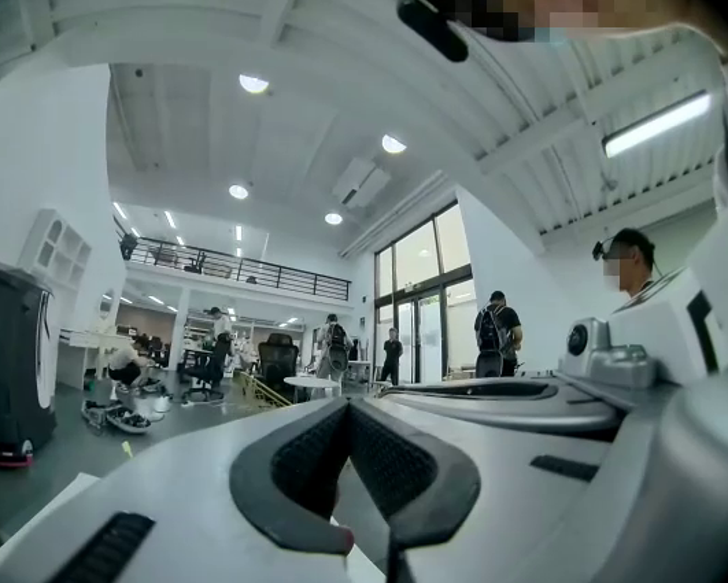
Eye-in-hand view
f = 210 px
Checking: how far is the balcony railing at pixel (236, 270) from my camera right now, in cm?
525.8 cm
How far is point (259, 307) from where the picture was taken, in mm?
5487 mm
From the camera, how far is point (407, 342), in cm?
489.2 cm
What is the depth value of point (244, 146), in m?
3.670 m
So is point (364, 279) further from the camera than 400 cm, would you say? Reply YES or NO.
YES
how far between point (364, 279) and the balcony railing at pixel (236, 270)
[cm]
381.6 cm
